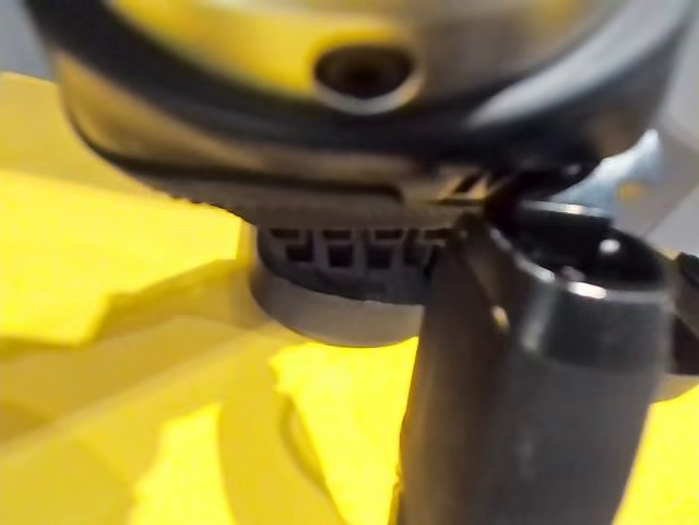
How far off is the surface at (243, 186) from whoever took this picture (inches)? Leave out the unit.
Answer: 2.4
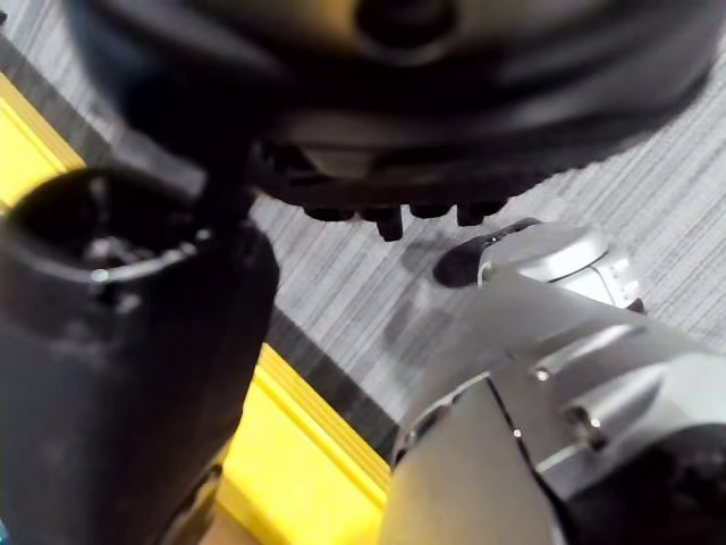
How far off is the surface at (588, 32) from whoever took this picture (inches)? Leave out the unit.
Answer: 1.7
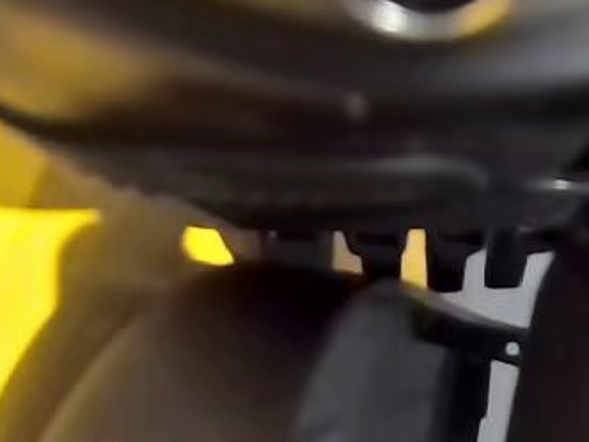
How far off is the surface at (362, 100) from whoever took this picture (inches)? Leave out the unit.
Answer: 2.0
